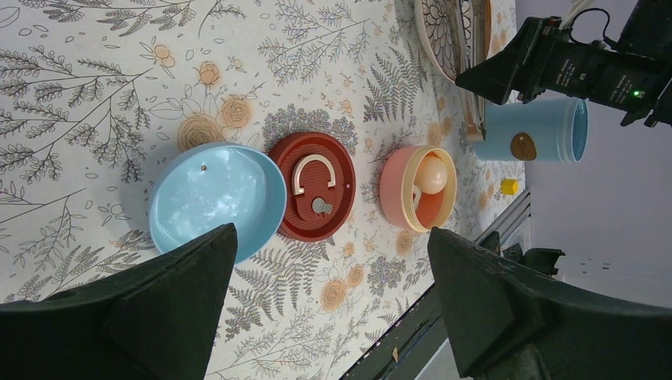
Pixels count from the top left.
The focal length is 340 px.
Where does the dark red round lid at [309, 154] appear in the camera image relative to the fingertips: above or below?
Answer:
Above
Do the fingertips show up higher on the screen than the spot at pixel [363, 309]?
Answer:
Yes
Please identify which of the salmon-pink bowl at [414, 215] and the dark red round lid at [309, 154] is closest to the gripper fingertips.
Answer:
The dark red round lid
